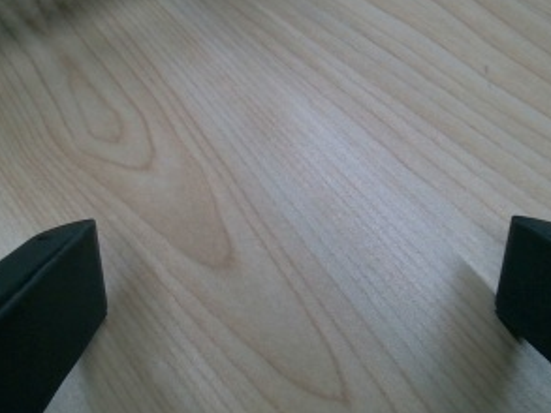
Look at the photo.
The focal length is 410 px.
| lens-to-spot at pixel (x=535, y=147) distance (inches) | 4.8 |
| depth to the spot at pixel (x=123, y=258) (inches) | 4.0 |
| the spot at pixel (x=34, y=77) camera range (inches) | 5.2 |
| distance camera to the spot at pixel (x=279, y=156) (inches) | 4.7 |
| the spot at pixel (x=407, y=229) z-depth (inches) | 4.3 |
| the spot at pixel (x=356, y=276) distance from viewpoint (inches) | 4.0 |
| the spot at pixel (x=271, y=203) camera depth (inches) | 4.4 |
| point-to-point distance the spot at pixel (x=271, y=203)–the spot at pixel (x=34, y=77) (inches) | 3.6 |
